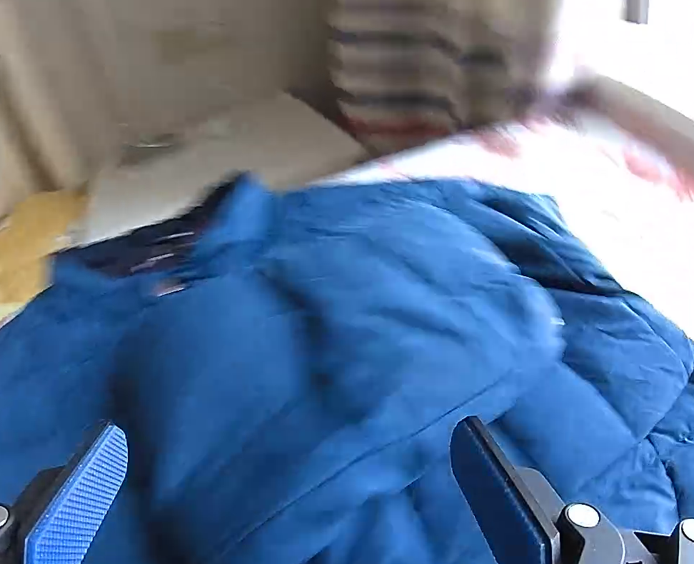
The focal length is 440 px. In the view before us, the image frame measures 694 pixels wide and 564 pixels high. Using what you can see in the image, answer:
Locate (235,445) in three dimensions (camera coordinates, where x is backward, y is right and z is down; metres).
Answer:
(-0.181, -0.048, 0.072)

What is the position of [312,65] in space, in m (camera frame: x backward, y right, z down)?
(-1.024, -0.074, -0.551)

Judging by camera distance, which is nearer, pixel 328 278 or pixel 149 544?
pixel 149 544

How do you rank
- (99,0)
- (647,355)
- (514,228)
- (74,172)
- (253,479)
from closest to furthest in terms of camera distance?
(253,479)
(647,355)
(514,228)
(99,0)
(74,172)

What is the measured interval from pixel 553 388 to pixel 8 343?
1.244ft

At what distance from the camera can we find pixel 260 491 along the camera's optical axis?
0.527ft

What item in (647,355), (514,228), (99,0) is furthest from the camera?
(99,0)

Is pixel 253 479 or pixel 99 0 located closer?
pixel 253 479

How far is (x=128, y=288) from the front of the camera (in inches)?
11.55

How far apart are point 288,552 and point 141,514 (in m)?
0.09

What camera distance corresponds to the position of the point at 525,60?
46.9 cm

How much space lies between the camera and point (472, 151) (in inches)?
17.00

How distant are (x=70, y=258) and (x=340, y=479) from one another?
0.986 ft

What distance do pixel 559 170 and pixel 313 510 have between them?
0.39 metres

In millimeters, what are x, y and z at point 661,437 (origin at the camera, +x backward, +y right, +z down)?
(-179, 169, 77)

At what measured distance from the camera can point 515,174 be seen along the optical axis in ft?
1.30

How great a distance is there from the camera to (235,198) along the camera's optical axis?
1.108 feet

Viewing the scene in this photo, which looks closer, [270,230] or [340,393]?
[340,393]

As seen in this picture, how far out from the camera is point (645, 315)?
0.23 meters

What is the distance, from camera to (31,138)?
75.5 cm

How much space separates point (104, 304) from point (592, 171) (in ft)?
1.52

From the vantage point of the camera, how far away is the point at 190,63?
2.895ft

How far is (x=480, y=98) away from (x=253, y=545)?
0.71 meters
